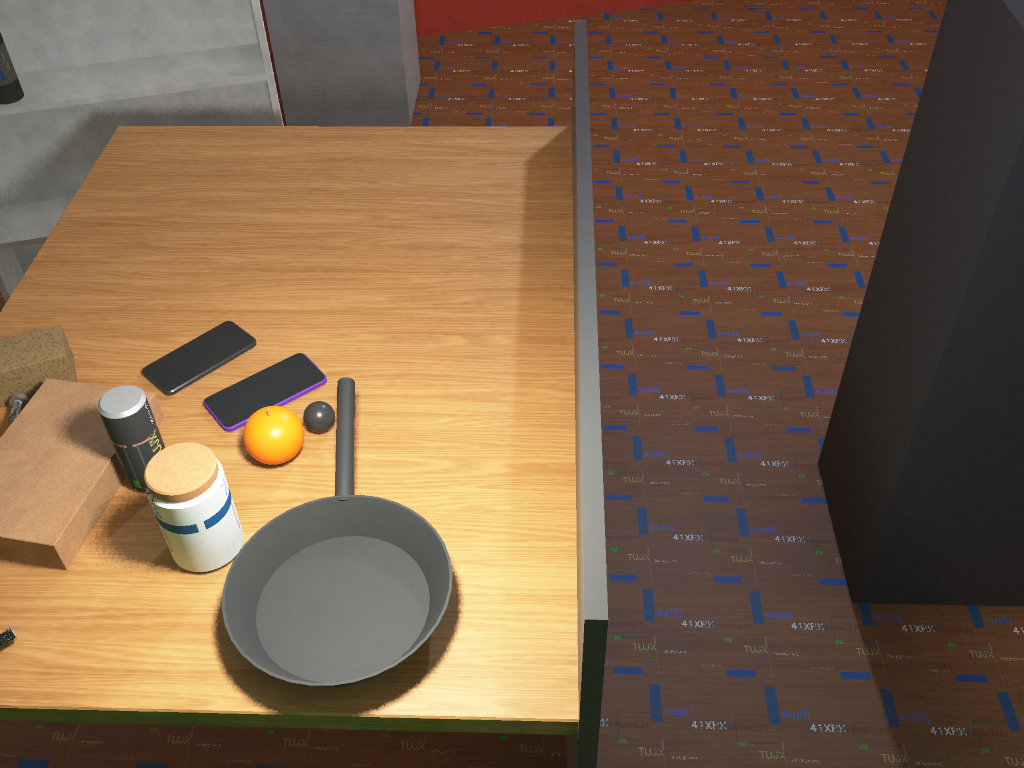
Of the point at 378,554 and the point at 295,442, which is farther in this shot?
the point at 295,442

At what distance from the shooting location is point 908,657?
1.805 meters

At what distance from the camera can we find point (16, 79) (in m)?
2.039

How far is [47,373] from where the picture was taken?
1320mm

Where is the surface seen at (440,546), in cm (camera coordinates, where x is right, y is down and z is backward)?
(-7.7, 17.6, -109.5)

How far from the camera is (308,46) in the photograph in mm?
3037

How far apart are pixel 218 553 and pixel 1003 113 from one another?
1087mm

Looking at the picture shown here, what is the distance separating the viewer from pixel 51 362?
51.66 inches

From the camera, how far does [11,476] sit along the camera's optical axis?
3.861 feet

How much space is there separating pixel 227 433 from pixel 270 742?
2.278ft

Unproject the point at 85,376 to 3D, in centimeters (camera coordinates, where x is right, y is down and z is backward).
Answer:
(-57.6, -1.0, -136.6)

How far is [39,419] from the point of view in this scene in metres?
1.244

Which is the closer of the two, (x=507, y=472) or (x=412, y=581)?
(x=412, y=581)

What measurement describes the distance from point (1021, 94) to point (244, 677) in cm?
111.5

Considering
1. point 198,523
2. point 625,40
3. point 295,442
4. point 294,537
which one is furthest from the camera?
point 625,40

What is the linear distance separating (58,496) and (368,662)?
41.9cm

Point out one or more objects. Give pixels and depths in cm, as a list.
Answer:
- phone (264, 391): 132.6 cm

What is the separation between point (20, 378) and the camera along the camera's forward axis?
1.309m
